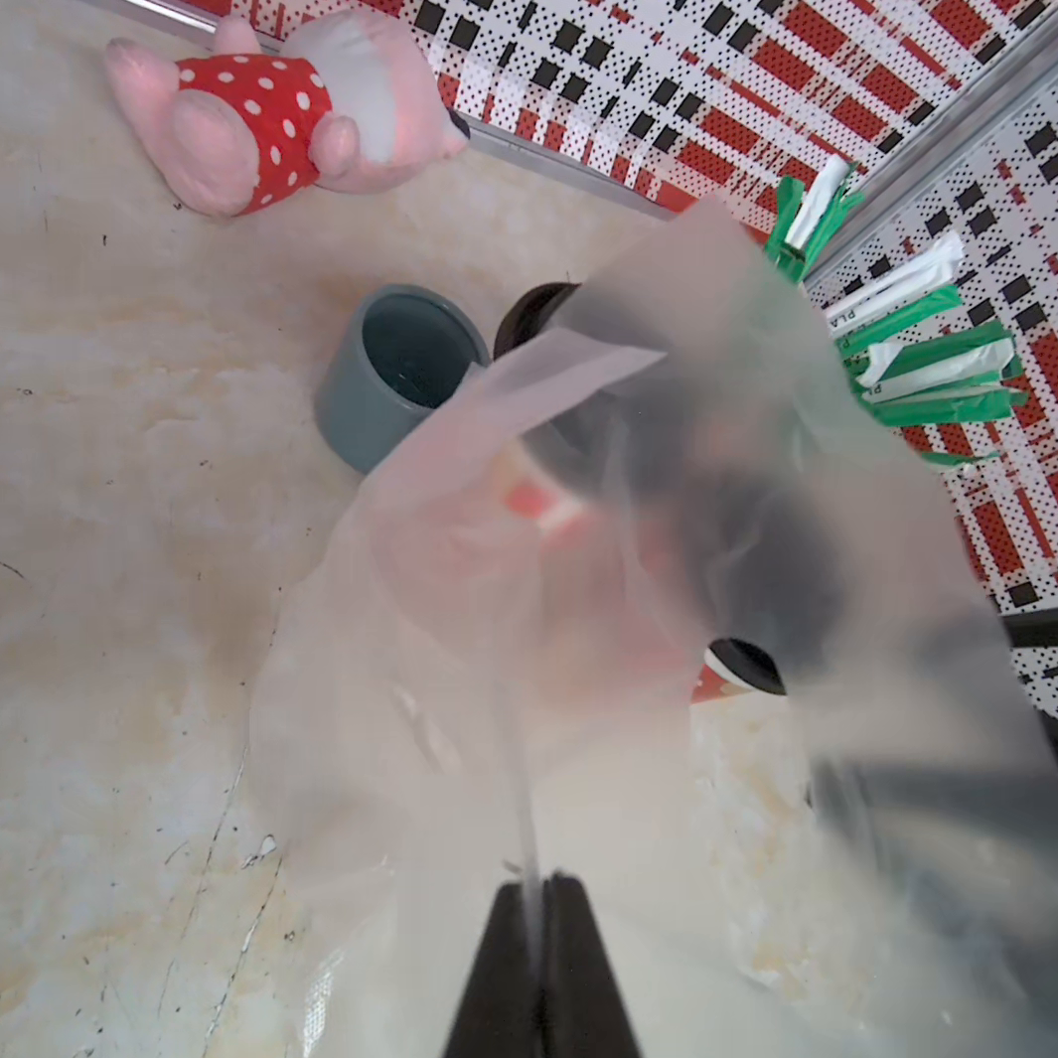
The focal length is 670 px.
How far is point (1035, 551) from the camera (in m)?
0.624
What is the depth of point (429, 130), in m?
0.418
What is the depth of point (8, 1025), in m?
0.229
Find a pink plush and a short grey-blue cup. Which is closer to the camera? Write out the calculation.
Pink plush: at (249, 124), depth ≈ 34.4 cm
Short grey-blue cup: at (408, 352), depth ≈ 37.9 cm
Compare the depths: 34.4 < 37.9
Closer to the camera: pink plush
